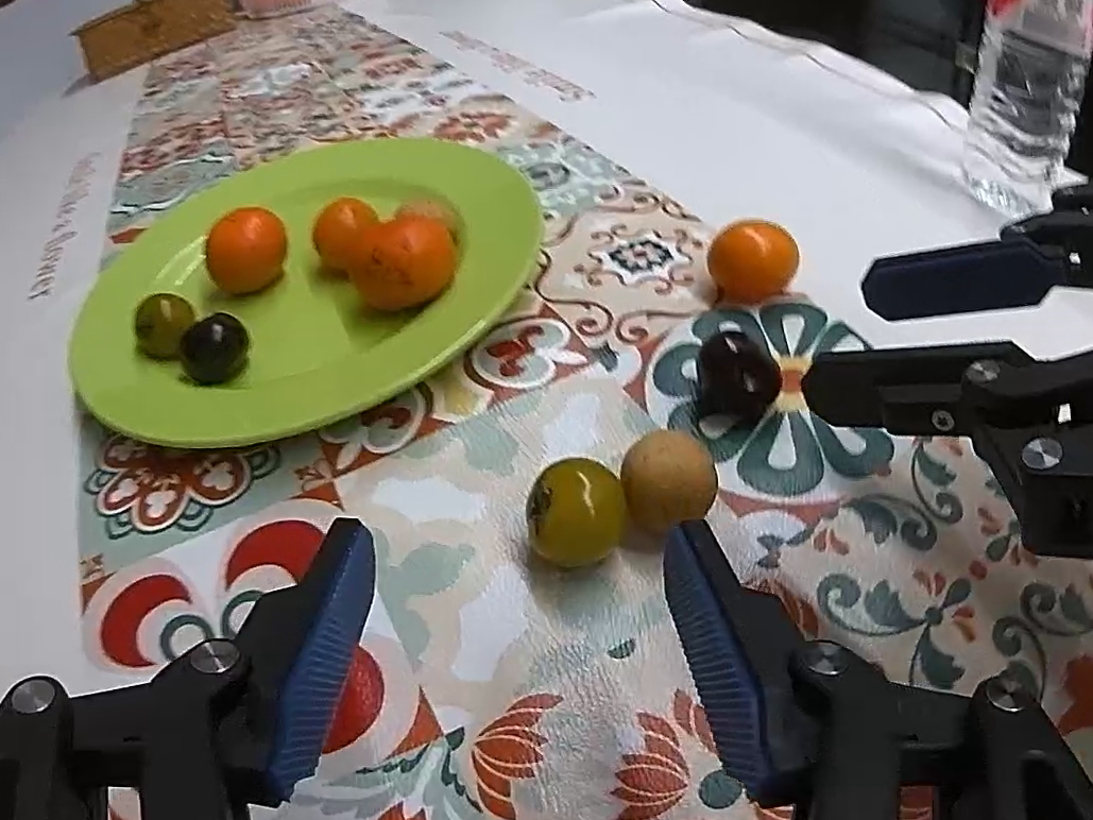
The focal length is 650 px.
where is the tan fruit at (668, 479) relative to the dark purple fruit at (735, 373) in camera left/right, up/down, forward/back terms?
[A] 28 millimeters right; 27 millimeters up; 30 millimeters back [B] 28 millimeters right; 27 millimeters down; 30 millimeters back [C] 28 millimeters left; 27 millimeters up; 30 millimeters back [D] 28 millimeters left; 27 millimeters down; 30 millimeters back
D

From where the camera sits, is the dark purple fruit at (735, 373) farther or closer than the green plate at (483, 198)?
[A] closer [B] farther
A

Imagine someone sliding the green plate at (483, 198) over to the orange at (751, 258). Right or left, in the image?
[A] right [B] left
A

